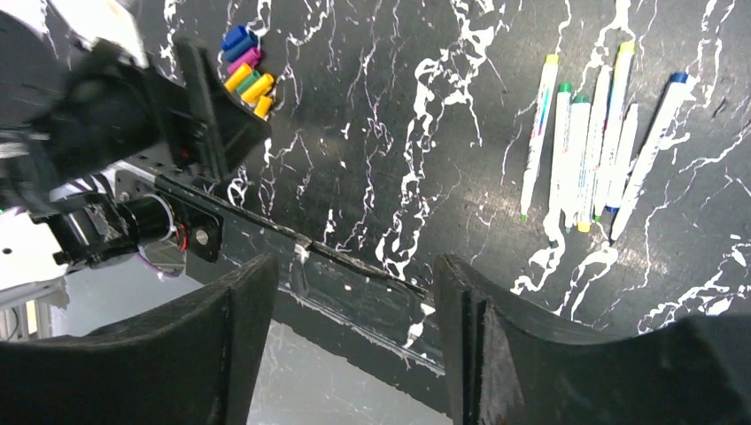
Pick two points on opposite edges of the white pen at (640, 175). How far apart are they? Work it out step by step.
Actual size ≈ 13.1 cm
Opposite edges: (612, 242), (684, 74)
Apparent size = √((684 − 612)² + (242 − 74)²) = 183 px
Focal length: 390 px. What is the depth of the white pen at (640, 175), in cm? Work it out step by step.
Depth = focal length × actual size ÷ apparent size = 390 × 13.1 ÷ 183 = 27.9 cm
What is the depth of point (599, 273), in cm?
32.7
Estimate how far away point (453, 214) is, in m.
0.366
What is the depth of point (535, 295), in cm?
35.3
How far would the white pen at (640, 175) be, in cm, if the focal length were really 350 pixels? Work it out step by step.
Depth = focal length × actual size ÷ apparent size = 350 × 13.1 ÷ 183 = 25.1 cm
